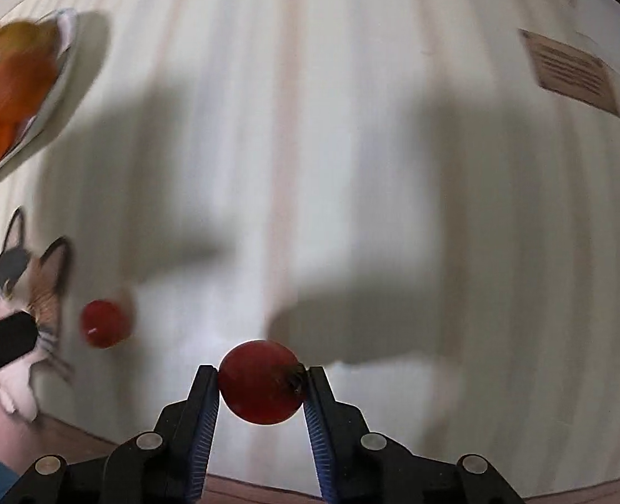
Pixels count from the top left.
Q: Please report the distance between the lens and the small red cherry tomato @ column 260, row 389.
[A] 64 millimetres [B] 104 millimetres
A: B
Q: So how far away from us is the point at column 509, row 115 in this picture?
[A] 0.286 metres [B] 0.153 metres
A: B
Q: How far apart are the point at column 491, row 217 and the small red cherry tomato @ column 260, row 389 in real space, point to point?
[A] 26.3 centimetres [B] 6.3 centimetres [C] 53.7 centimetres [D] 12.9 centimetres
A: D
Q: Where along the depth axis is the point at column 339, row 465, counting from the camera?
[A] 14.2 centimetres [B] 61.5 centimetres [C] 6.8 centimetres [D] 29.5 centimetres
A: C
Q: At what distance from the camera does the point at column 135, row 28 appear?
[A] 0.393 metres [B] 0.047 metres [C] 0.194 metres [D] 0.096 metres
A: C
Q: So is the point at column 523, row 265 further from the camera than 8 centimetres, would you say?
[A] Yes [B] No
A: A
